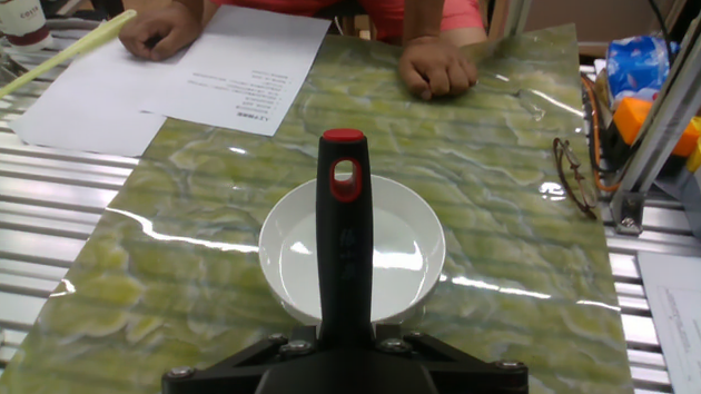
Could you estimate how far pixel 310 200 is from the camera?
1.822ft

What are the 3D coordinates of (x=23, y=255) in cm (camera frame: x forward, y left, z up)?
(58.5, 37.6, -6.7)

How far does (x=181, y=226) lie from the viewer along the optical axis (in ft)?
2.005

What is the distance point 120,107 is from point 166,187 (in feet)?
0.640

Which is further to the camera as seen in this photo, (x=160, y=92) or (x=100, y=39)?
(x=100, y=39)

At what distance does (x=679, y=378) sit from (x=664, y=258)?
145 millimetres

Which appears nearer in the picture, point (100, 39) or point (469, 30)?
point (100, 39)

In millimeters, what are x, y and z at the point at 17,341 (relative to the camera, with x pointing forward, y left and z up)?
(515, 337, -146)

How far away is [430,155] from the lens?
692mm

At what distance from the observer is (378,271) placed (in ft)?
1.776

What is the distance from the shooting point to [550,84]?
2.544 ft

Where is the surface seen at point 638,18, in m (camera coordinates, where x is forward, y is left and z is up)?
(2.000, -1.150, 0.714)

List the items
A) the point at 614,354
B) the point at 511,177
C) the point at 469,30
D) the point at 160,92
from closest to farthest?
the point at 614,354, the point at 511,177, the point at 160,92, the point at 469,30

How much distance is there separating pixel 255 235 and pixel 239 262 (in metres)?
0.040

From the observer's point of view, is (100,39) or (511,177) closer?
(511,177)

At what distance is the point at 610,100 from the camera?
70.0cm

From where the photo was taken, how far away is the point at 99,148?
2.304ft

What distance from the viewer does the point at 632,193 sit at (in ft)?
1.956

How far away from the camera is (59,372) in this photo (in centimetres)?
49.3

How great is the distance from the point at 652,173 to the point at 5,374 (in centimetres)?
71.0

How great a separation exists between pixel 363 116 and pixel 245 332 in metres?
0.367

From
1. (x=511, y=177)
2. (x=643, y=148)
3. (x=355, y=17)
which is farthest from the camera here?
(x=355, y=17)

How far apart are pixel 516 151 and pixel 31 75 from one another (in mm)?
747
